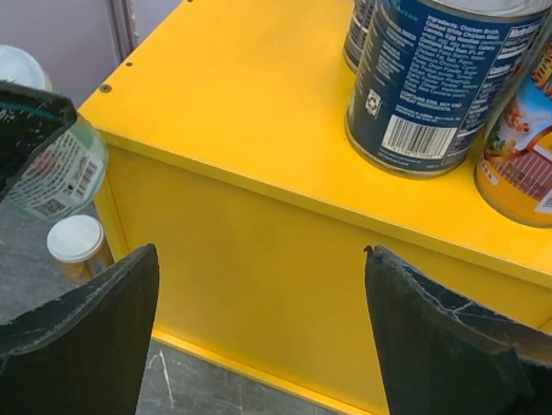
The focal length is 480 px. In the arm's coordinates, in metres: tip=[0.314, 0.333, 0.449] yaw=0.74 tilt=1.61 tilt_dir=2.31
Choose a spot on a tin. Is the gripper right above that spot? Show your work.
Tin: pixel (465, 3)
Going straight down, the gripper lands at: (248, 370)
Error right in the image ≈ 0.096 m
Error up in the image ≈ 0.133 m
Image right, in the arm's axes = (cos(yaw), sin(yaw)) = (cos(0.74), sin(0.74)) = (0.738, 0.674)
Image up, in the arm's axes = (-sin(yaw), cos(yaw)) = (-0.674, 0.738)
Move = error right × image right + error up × image up = 0.096 × (0.738, 0.674) + 0.133 × (-0.674, 0.738) = (-0.019, 0.163) m
Goal = tip + move = (0.314, 0.333) + (-0.019, 0.163) = (0.295, 0.496) m
Length of the move = √((-0.019)² + 0.163²) = 0.164 m
Lined up (within 0.02 m)? 0.164 ≥ 0.02, so no
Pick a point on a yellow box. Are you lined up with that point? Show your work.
Yellow box: pixel (237, 173)
Going straight down, the gripper lands at: (248, 370)
Error right in the image ≈ -0.010 m
Error up in the image ≈ 0.120 m
Image right, in the arm's axes = (cos(yaw), sin(yaw)) = (cos(0.74), sin(0.74)) = (0.738, 0.674)
Image up, in the arm's axes = (-sin(yaw), cos(yaw)) = (-0.674, 0.738)
Move = error right × image right + error up × image up = -0.010 × (0.738, 0.674) + 0.120 × (-0.674, 0.738) = (-0.088, 0.082) m
Goal = tip + move = (0.314, 0.333) + (-0.088, 0.082) = (0.226, 0.415) m
Length of the move = √((-0.088)² + 0.082²) = 0.120 m
Lined up (within 0.02 m)? 0.120 ≥ 0.02, so no
